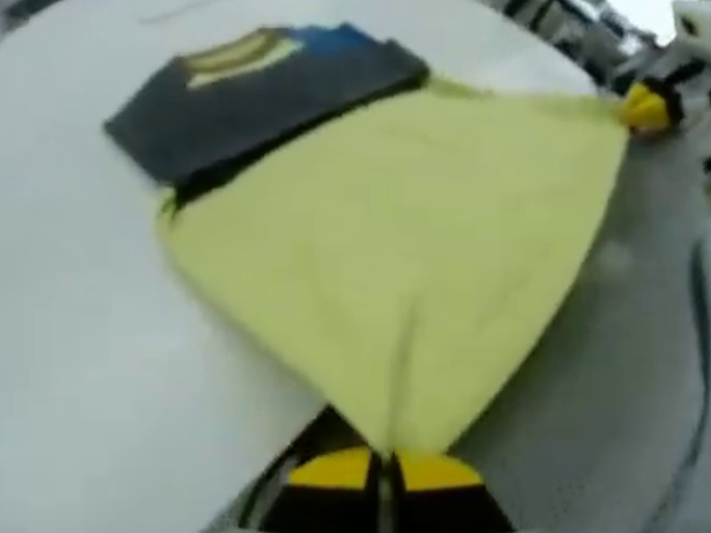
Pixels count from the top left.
distance point 472,204 to point 230,69 (mm) = 294
point 114,286 vs point 230,69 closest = point 114,286
distance from camera to point 206,227 (mm) = 213
point 472,204/point 167,470 farther from lens = point 472,204
distance from camera to point 393,66 (mm) = 347
range to point 481,277 (mm) = 181
